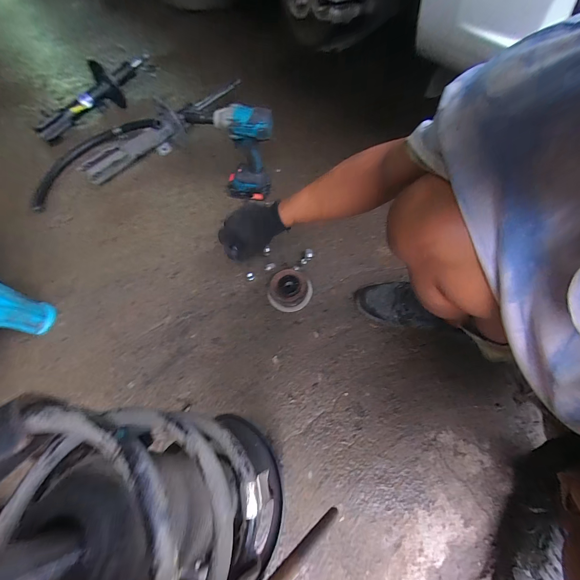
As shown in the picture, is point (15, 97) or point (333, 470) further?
point (15, 97)

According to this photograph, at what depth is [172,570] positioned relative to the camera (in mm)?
110

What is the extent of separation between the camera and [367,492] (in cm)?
50.0

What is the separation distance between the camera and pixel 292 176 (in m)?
0.861

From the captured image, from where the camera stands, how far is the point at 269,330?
64.5 cm

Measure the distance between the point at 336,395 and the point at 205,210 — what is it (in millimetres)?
584

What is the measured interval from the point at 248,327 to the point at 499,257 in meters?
0.501

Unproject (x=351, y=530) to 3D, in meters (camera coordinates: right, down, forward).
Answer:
(0.102, 0.399, 0.477)

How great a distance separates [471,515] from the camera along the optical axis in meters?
0.484

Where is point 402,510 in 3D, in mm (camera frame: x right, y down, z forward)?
(192, 375, 486)

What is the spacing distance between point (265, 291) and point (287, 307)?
0.073 m

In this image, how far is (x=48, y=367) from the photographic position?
24.38 inches

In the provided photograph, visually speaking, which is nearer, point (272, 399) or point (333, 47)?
point (272, 399)

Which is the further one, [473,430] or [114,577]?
[473,430]

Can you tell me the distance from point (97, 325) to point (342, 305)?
565 millimetres

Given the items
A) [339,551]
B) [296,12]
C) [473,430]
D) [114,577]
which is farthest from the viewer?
[296,12]

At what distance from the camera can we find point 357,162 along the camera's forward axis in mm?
426

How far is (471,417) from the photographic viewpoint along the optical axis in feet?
1.809

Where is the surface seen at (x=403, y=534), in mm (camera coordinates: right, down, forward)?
(187, 403, 472)

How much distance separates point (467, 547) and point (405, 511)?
0.343ft

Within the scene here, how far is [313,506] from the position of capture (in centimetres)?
49.2

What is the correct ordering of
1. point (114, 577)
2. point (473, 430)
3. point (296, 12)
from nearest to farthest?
1. point (114, 577)
2. point (473, 430)
3. point (296, 12)

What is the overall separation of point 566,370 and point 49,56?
167.5cm
